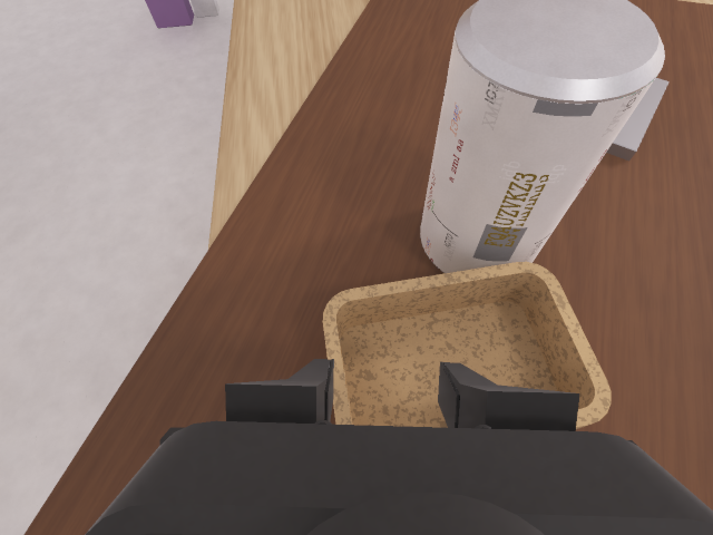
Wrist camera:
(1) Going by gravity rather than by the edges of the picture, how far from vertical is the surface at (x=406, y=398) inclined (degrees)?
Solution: 90°
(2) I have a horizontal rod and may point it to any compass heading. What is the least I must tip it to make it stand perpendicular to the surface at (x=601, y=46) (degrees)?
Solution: 90°
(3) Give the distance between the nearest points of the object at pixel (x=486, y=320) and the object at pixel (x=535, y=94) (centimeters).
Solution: 0.4 centimetres
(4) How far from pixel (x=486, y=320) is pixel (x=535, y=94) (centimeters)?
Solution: 11.5 centimetres
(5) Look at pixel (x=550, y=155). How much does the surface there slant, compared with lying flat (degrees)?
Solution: 90°
